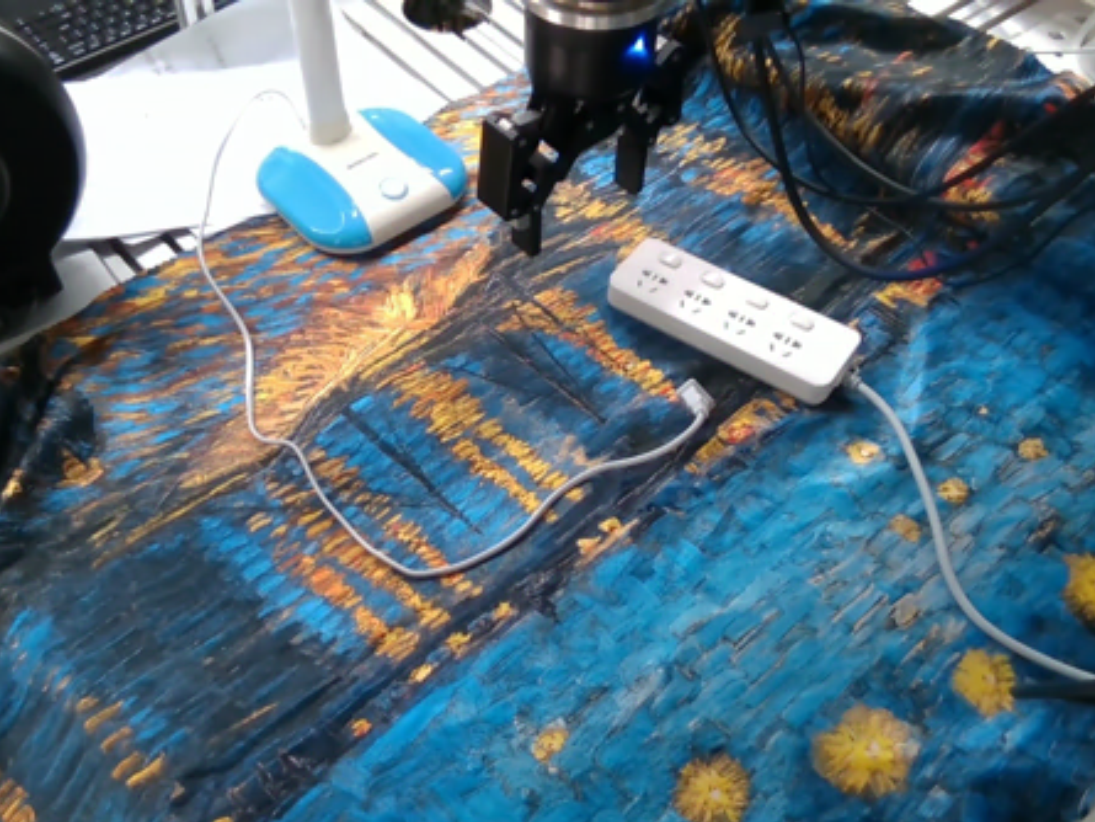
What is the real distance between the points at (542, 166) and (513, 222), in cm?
4.4
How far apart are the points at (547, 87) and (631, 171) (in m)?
0.127
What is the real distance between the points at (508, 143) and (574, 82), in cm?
4.9
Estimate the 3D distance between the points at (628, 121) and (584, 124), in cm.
4.4
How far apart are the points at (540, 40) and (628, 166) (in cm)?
14.6
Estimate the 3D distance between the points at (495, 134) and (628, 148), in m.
0.127
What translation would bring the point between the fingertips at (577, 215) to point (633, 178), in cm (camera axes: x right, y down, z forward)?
3.7, -2.5, 0.6
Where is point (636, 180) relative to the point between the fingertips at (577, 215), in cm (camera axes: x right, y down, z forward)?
3.9, -2.4, 0.5
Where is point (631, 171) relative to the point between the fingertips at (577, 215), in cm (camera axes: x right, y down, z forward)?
3.6, -3.0, 0.4
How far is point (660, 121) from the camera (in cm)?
72.9
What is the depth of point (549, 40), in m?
0.614
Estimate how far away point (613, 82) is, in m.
0.626
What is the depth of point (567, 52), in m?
0.612
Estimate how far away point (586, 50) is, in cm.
60.8
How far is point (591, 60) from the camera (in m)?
0.614
